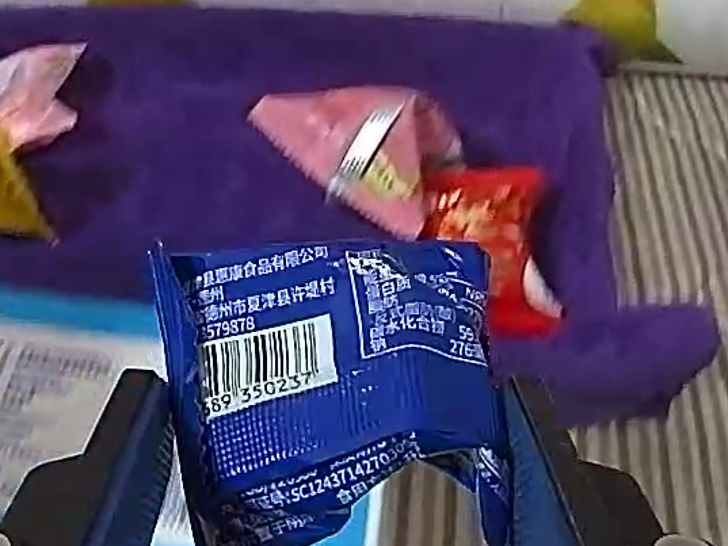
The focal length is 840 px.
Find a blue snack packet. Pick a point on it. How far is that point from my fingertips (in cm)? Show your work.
Where the fingertips would meet: pixel (338, 409), depth ≈ 12.9 cm
Blue snack packet: pixel (319, 369), depth ≈ 11.1 cm
Ahead = object depth − fingertip depth = 11.1 − 12.9 = -1.8 cm
Right of the fingertips ≈ -0.3 cm
Down from the fingertips ≈ -1.1 cm
Distance = √(ahead² + right² + down²) = √((-1.8)² + (-0.3)² + (-1.1)²) = 2.1 cm
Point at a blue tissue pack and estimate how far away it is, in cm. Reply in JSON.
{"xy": [11, 374], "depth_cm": 23.9}
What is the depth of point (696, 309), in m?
0.267
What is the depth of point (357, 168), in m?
0.323
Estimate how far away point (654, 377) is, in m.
0.263
